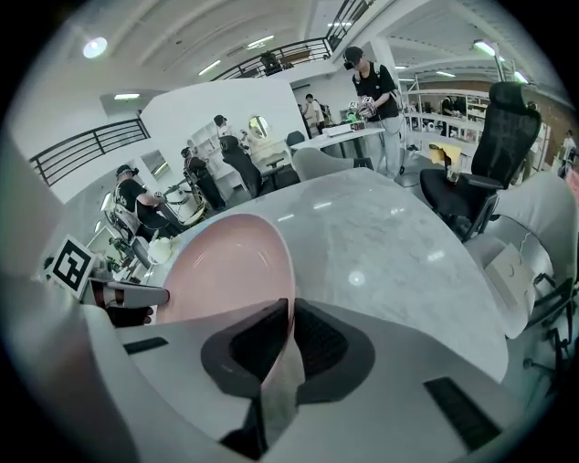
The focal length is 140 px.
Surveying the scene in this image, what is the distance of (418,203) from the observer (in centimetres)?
23.3

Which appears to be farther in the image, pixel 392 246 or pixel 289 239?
pixel 289 239

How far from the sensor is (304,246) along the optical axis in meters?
0.279

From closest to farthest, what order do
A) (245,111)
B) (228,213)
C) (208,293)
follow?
(208,293), (228,213), (245,111)

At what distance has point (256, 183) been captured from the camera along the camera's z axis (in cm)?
143.0

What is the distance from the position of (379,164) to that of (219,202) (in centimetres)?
312.0

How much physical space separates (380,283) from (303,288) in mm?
118

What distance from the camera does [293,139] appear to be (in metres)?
2.865

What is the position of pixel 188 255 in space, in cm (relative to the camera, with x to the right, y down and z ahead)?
(-17.0, 4.0, 20.1)

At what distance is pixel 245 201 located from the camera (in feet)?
9.302

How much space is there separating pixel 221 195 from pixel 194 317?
3.369 metres

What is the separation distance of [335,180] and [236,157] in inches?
49.98

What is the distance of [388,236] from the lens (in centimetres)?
21.7

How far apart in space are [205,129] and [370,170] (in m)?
3.955

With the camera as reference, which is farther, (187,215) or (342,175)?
(187,215)

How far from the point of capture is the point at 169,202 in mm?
2540

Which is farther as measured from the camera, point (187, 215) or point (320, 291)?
point (187, 215)

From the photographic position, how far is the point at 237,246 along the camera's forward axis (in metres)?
0.189

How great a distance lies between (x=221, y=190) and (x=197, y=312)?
3.747m

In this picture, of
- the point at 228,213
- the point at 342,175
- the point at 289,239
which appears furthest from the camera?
the point at 228,213

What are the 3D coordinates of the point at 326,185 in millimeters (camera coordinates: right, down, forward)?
(120, -149, 429)

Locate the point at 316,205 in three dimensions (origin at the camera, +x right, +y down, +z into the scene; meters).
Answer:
(0.074, -0.073, 0.370)

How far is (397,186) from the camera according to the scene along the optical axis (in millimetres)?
296
